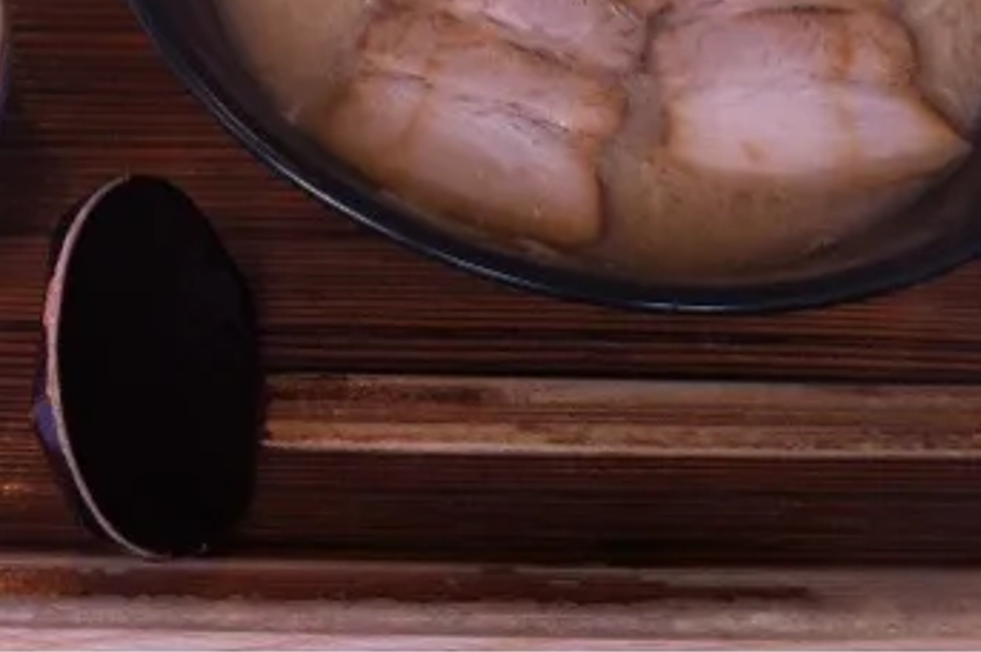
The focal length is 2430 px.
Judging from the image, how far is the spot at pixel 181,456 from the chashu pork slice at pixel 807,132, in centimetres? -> Looks like 13.1 centimetres.
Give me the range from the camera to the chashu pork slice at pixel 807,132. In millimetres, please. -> I'd estimate 454 millimetres.
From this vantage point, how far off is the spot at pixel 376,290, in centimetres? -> 45.4 centimetres.
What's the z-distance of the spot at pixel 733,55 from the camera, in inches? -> 18.1 inches or so.
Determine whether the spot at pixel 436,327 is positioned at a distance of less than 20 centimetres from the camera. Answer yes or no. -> No.
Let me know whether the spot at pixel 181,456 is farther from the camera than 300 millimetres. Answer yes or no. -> Yes.
